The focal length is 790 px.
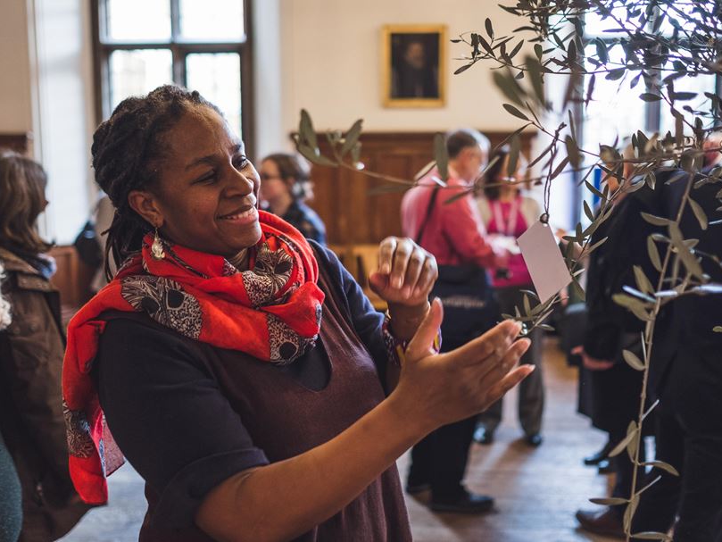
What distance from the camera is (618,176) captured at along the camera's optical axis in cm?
83

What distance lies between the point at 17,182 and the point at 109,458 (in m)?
1.36

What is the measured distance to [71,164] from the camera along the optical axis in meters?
7.16

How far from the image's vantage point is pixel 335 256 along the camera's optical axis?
4.75 ft

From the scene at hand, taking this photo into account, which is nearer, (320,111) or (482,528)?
(482,528)

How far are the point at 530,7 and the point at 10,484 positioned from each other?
167cm

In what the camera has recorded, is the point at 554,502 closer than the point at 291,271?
No

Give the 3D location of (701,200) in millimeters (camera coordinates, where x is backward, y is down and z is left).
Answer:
(-1912, -173, -833)

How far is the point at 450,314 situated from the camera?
3.29 metres

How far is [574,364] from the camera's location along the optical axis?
3756mm

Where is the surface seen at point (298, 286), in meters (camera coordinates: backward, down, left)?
(-1.26, 0.02, 0.10)

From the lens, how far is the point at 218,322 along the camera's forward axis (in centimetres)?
114

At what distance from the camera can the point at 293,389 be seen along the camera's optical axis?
46.5 inches

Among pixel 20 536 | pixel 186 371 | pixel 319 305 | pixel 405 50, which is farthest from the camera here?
pixel 405 50

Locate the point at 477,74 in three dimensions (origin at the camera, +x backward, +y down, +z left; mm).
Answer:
(-6880, -1721, -1017)

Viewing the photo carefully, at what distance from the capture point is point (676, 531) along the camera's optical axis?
2254 millimetres

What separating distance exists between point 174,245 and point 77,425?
0.32 metres

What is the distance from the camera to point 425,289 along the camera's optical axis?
1.23 metres

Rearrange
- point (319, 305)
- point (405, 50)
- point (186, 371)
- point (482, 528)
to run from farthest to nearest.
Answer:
point (405, 50) > point (482, 528) > point (319, 305) > point (186, 371)

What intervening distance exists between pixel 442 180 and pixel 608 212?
0.19m

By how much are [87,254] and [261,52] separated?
3.99 meters

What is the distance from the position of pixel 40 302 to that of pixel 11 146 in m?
4.85

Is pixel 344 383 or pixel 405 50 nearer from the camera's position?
pixel 344 383
